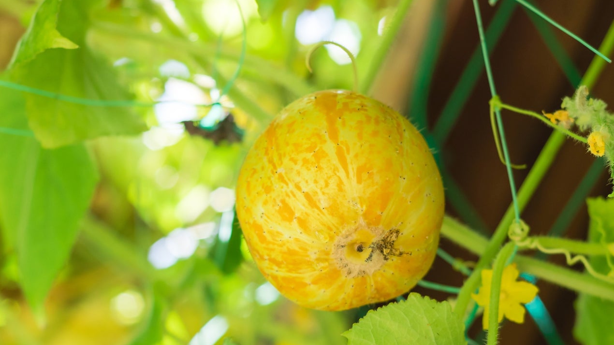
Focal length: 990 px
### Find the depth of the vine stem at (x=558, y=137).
40.7 cm

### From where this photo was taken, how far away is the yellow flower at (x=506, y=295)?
39.0 cm

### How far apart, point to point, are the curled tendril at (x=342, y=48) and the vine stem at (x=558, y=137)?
9.7 cm

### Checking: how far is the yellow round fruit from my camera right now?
36.2 cm

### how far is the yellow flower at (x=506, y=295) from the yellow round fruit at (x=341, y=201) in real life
8.1 cm

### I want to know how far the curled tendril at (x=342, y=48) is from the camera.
39.0 cm

